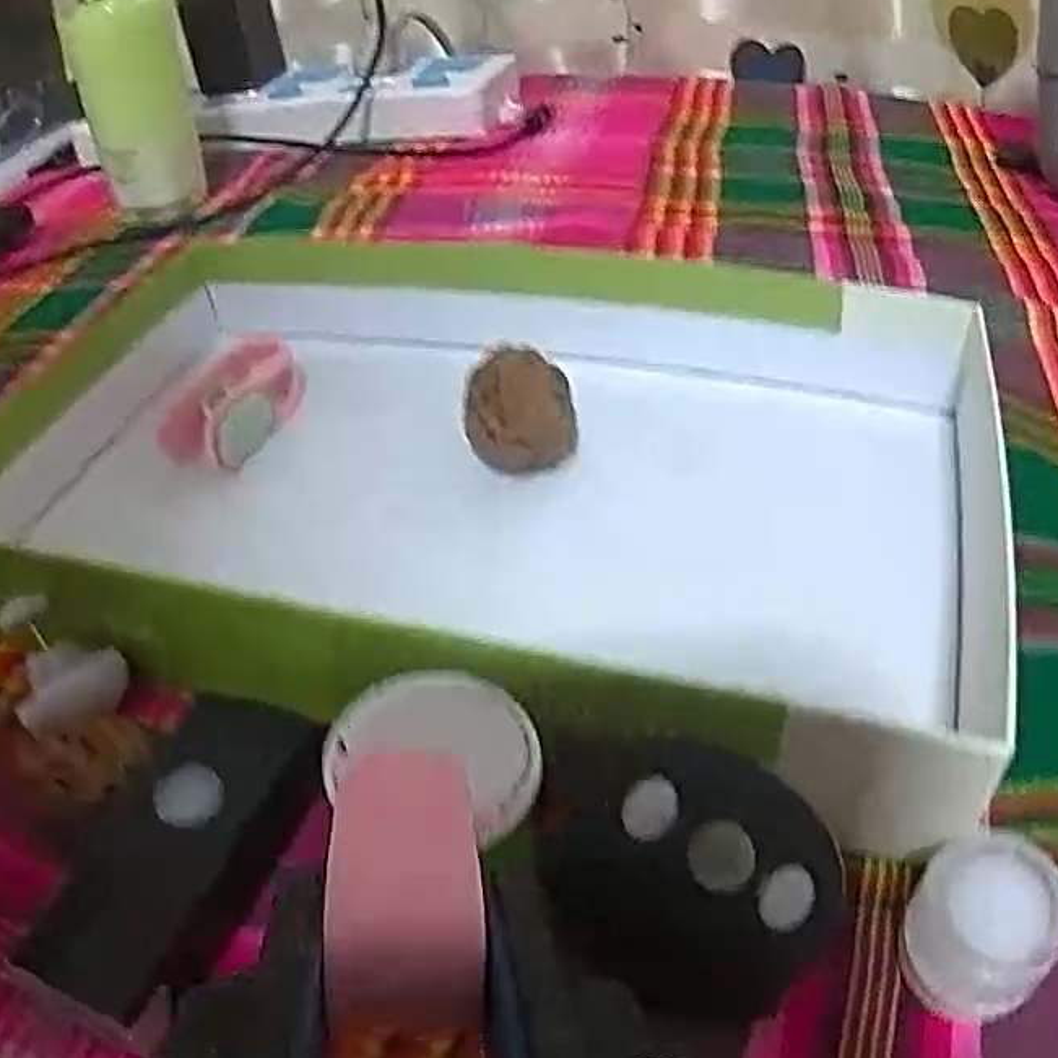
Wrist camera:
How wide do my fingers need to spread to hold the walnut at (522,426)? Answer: Roughly 0.026 m.
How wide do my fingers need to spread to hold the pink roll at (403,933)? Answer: Roughly 0.017 m.
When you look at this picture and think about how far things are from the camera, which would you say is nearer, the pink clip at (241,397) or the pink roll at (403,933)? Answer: The pink roll.
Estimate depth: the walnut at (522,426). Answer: Roughly 0.232 m.
